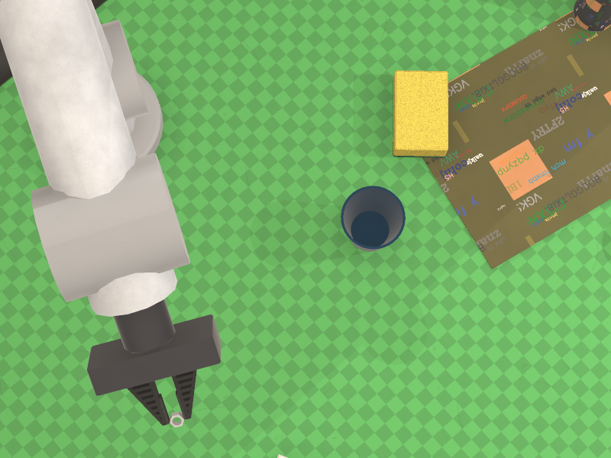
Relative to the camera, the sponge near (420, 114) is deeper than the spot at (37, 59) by 0.46 m.
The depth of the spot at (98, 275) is 1.23 m.
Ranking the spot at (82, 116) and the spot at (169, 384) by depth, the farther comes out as the spot at (169, 384).
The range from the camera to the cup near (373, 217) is 1.67 m.
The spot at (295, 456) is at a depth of 1.62 m.
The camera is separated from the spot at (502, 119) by 1.70 m.
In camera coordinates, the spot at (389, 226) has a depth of 1.67 m.
